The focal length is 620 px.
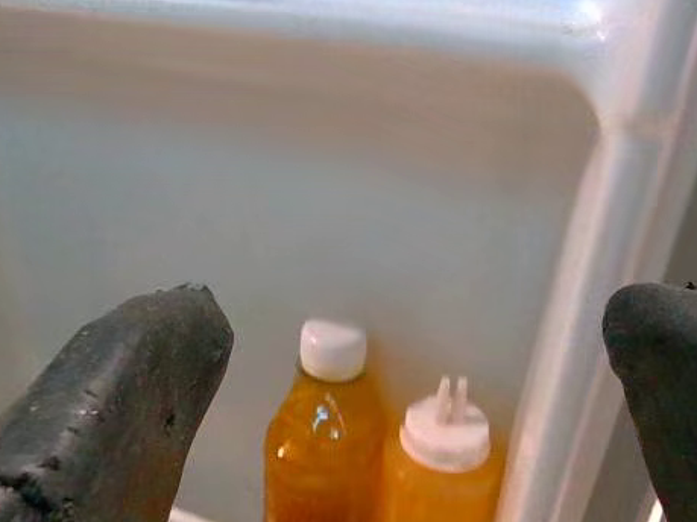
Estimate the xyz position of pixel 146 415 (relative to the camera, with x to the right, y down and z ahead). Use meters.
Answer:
(-0.023, 0.018, 0.071)

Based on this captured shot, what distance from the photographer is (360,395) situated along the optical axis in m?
0.26

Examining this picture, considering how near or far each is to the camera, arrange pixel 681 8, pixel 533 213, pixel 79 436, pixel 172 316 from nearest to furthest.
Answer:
pixel 79 436 < pixel 172 316 < pixel 681 8 < pixel 533 213

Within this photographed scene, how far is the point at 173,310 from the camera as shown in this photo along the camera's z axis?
0.08m

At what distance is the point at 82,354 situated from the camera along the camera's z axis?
0.07m

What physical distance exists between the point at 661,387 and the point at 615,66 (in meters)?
0.10

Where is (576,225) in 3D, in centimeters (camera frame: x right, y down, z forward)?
(7.0, -1.1, 18.5)

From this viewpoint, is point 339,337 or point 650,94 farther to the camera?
point 339,337

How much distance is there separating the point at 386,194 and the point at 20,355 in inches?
9.88

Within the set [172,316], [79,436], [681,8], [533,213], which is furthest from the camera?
[533,213]

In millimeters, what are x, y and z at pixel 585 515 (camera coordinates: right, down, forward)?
(79, 85, 199)

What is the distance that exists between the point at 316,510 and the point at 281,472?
0.075 feet

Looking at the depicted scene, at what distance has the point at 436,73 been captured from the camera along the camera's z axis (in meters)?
0.18

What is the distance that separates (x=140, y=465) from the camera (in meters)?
0.07

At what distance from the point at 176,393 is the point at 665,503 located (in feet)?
0.22

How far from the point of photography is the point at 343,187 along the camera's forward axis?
0.23 meters

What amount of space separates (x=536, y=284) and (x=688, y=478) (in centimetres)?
13.9

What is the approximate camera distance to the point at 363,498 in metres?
0.26

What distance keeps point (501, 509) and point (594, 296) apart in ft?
0.34

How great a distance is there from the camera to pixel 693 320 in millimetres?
80

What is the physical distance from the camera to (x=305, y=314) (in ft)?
0.88

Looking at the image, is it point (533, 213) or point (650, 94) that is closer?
point (650, 94)
